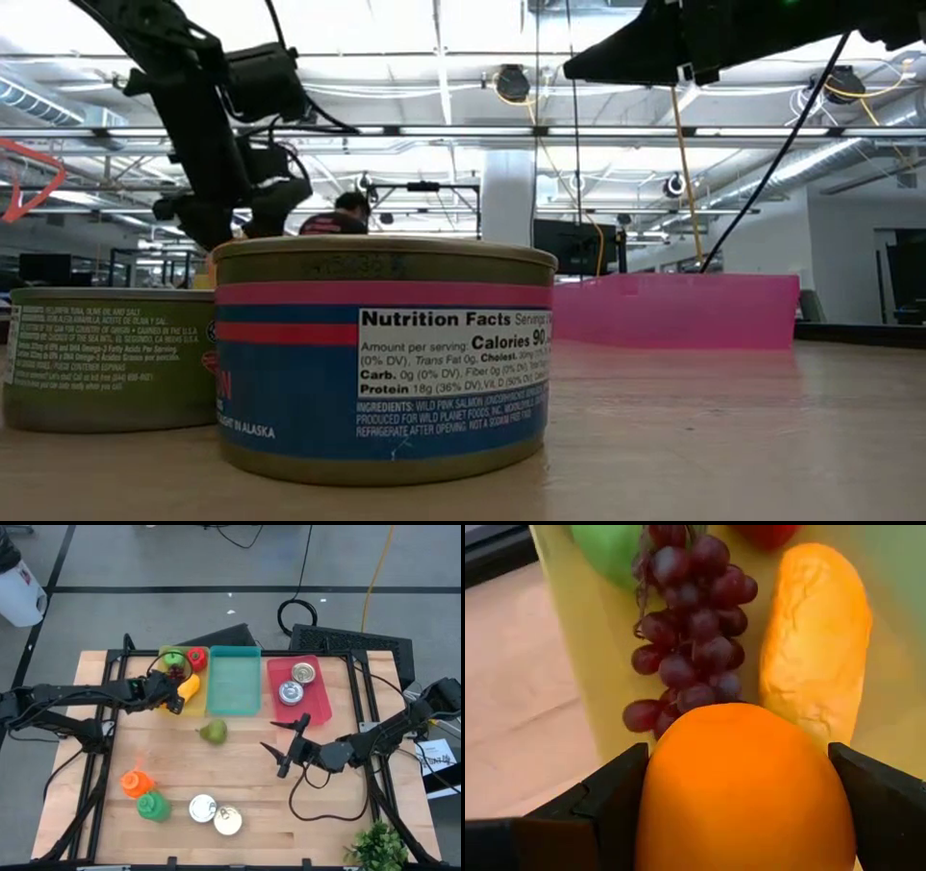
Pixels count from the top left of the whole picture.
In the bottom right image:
<question>In 3D, how far are the fingertips from the orange at (x=746, y=789) (centimetres)?</question>
<answer>3.4 centimeters</answer>
